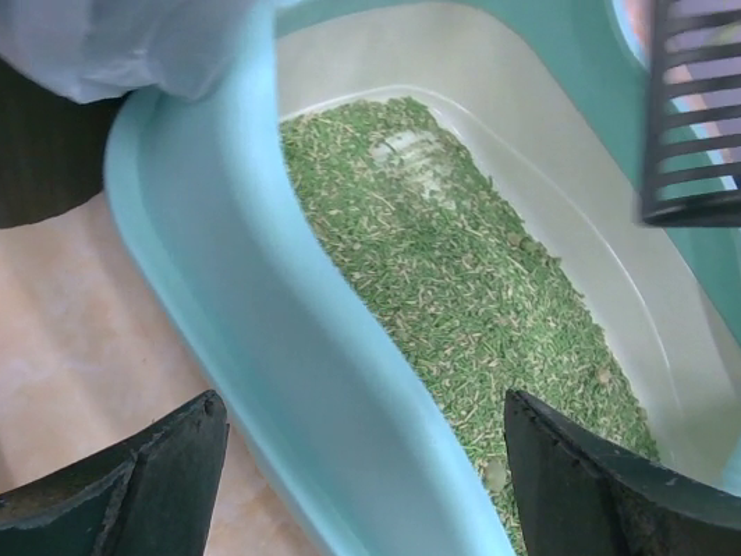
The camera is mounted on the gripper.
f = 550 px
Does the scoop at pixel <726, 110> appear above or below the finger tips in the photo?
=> Above
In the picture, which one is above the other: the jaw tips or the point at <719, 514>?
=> The jaw tips
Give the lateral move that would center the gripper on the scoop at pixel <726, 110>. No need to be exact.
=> Right 14 centimeters
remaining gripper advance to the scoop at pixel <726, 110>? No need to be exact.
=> Around 12 centimeters
